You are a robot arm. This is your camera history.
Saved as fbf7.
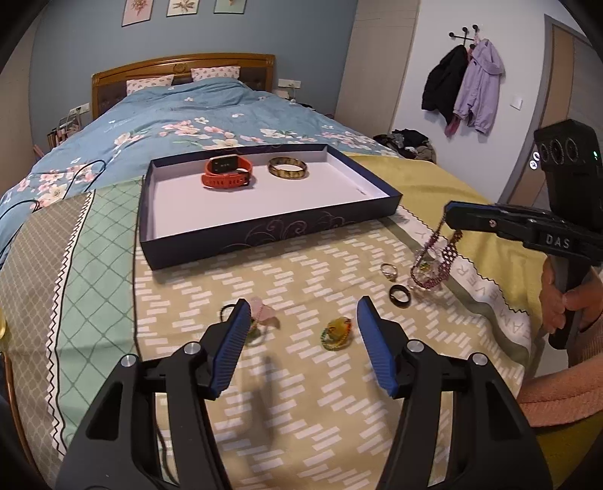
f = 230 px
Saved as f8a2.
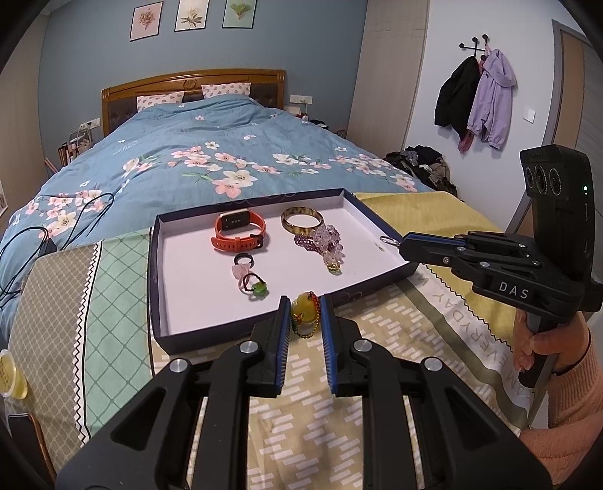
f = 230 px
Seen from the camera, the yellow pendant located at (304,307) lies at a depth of 12.3 cm.
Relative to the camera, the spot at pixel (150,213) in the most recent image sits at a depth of 41.0 cm.
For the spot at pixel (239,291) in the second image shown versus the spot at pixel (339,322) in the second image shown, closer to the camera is the spot at pixel (339,322) in the second image shown.
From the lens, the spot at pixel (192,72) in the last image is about 149.8 cm away.
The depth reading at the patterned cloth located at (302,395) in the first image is 11.9 cm.
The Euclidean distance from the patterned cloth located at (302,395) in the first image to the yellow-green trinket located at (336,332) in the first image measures 5.0 cm.
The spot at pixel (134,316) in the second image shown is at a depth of 17.9 cm.
